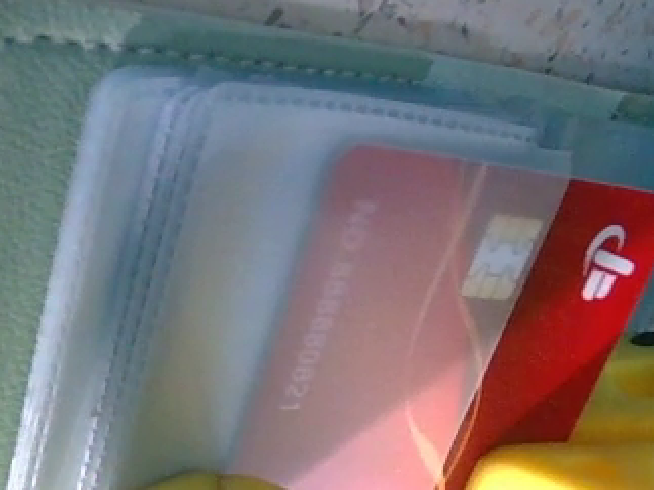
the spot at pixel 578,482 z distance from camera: 10.7cm
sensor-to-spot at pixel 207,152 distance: 7.3cm
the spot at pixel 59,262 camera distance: 7.3cm
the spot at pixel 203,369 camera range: 8.3cm
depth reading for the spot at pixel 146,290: 7.6cm
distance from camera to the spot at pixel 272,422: 9.4cm
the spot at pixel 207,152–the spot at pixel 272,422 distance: 3.7cm
